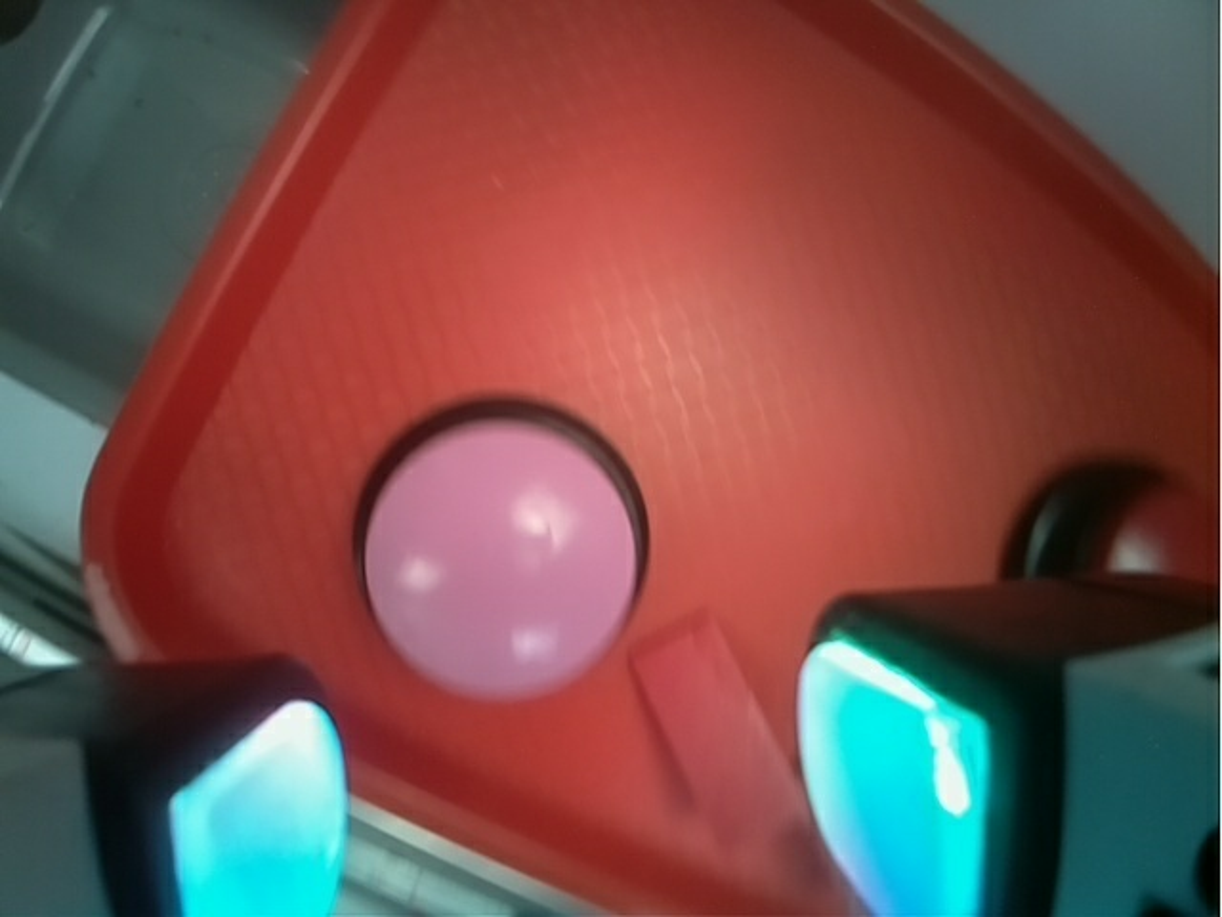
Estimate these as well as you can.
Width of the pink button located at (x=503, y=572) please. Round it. roughly 3 in
